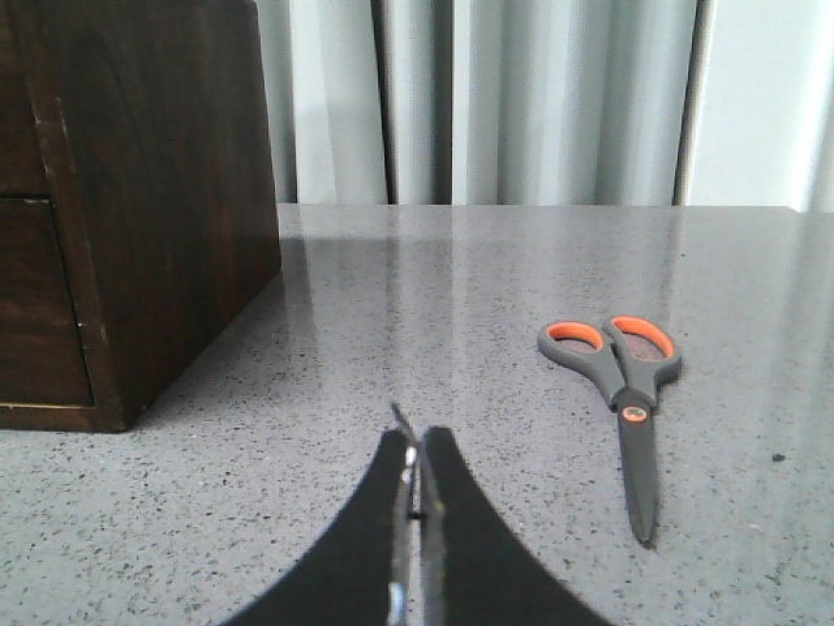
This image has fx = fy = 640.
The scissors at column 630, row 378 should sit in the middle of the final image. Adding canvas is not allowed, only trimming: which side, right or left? left
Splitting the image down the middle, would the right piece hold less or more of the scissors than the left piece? more
